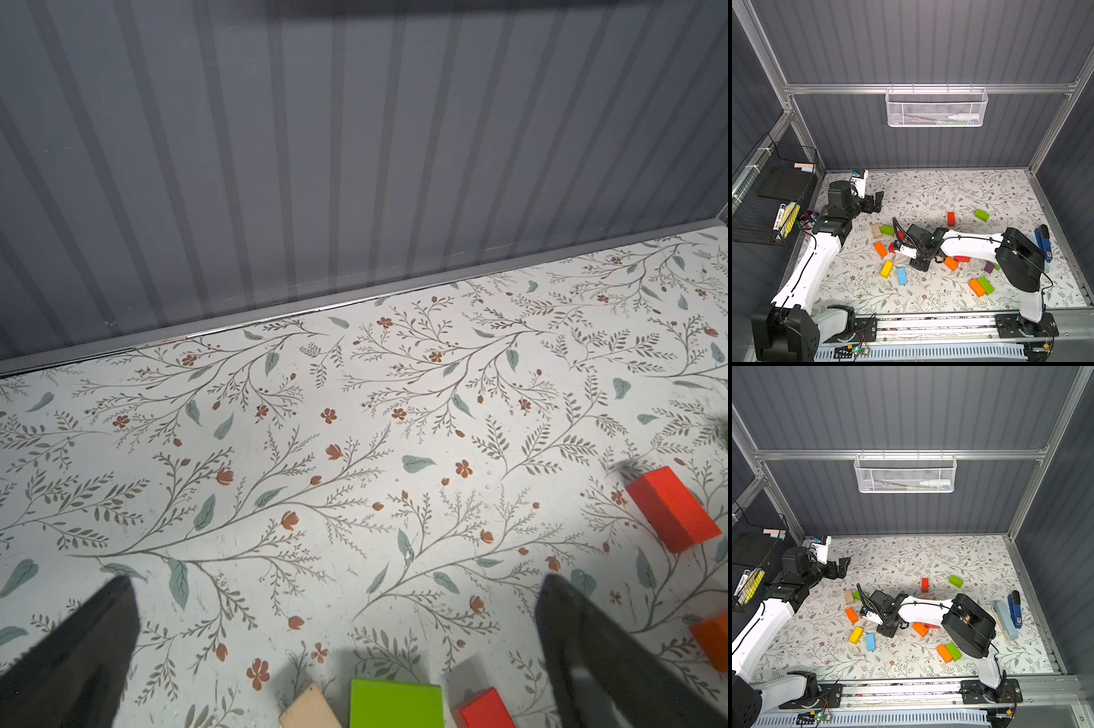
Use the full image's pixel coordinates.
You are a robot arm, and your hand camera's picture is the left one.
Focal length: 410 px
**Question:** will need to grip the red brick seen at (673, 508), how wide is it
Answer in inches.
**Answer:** Looks like 1.6 inches.

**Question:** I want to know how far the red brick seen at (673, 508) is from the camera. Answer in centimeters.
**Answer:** The red brick seen at (673, 508) sits about 34.5 centimeters away.

